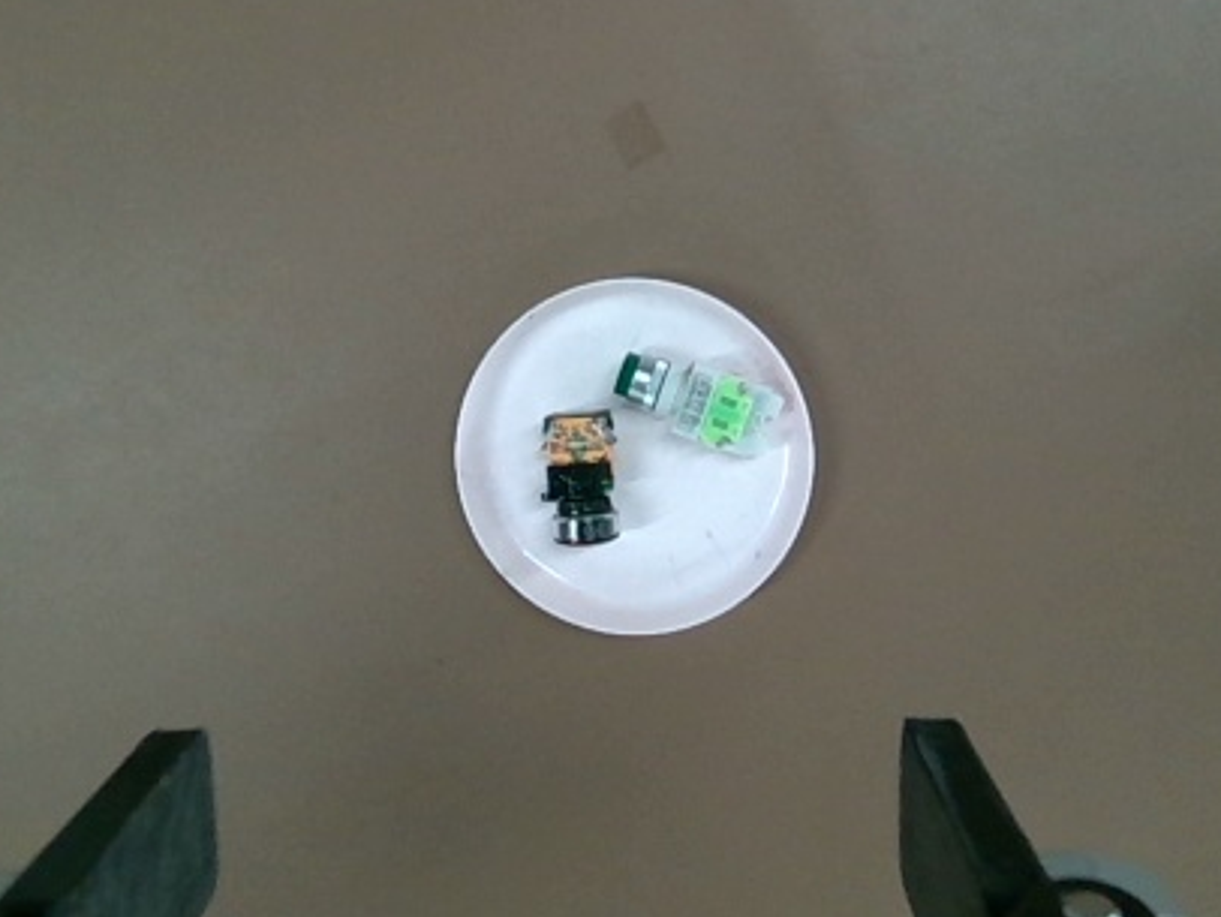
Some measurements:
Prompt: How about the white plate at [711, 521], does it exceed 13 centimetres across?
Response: Yes.

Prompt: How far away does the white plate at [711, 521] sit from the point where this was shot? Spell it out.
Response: Sixty centimetres.

